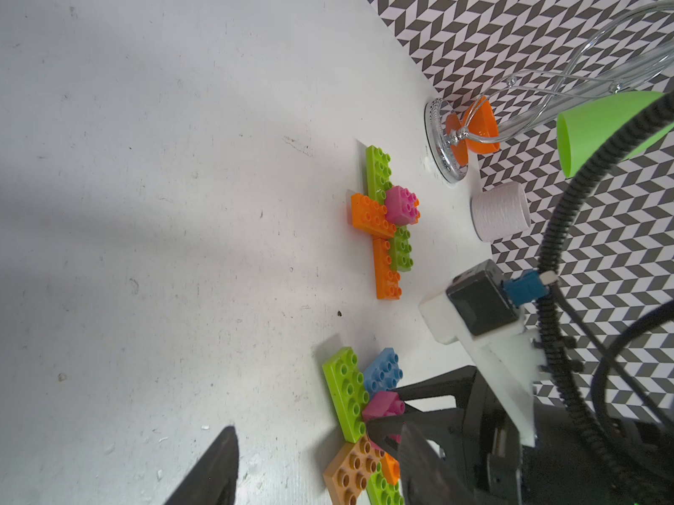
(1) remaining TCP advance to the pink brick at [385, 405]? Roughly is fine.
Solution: 10 cm
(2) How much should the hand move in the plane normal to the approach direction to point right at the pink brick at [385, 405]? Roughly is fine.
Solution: 7 cm right / 11 cm down
